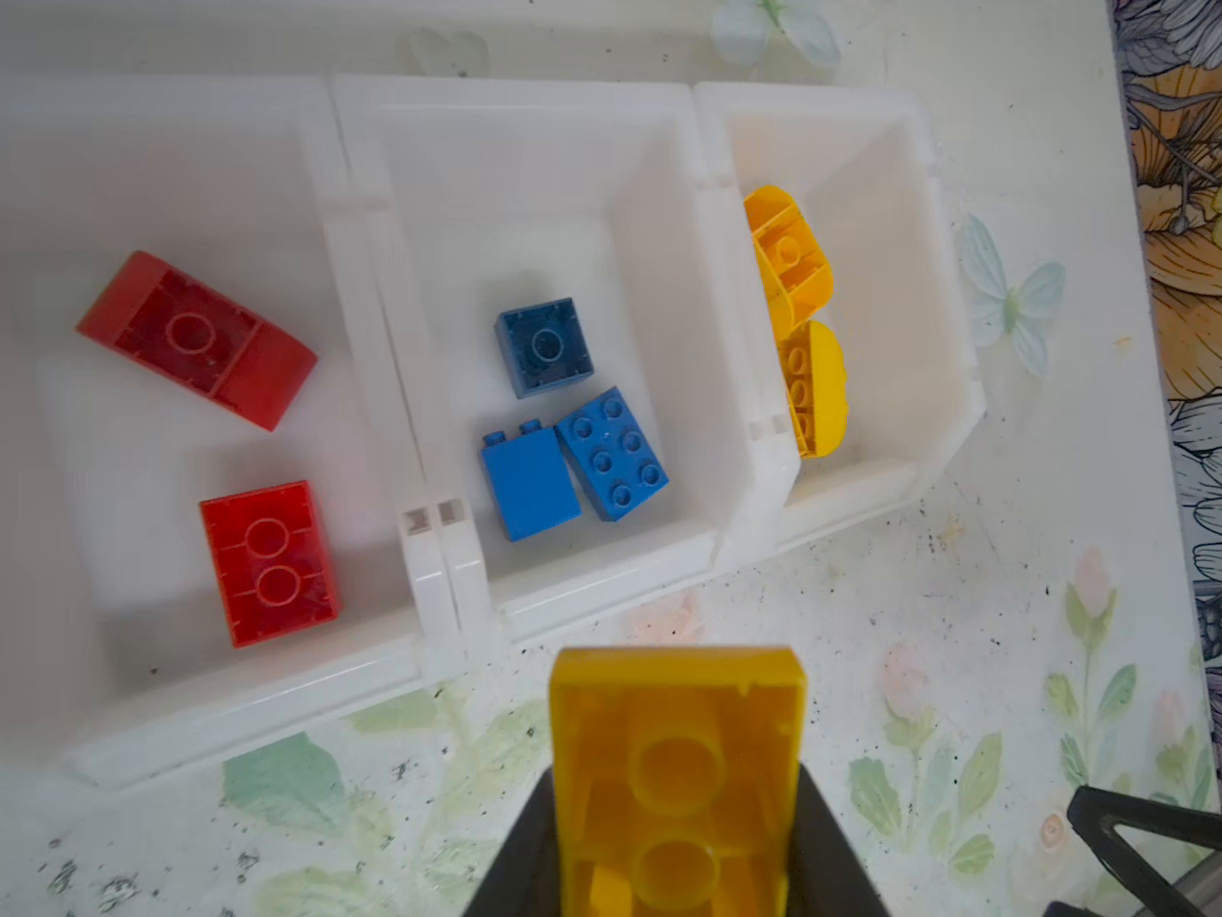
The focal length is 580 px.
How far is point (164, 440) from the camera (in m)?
0.207
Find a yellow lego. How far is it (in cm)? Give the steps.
Position in the image: (675, 725)
Opposite edges: (557, 827), (791, 827)
Apparent size = 791 − 557 = 234 px
Physical size ≈ 3.0 cm
Distance from the camera = focal length × physical size / apparent size = 580 × 3.0 / 234 = 7.4 cm
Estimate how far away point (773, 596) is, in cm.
30.9
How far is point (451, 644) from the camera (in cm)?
19.9
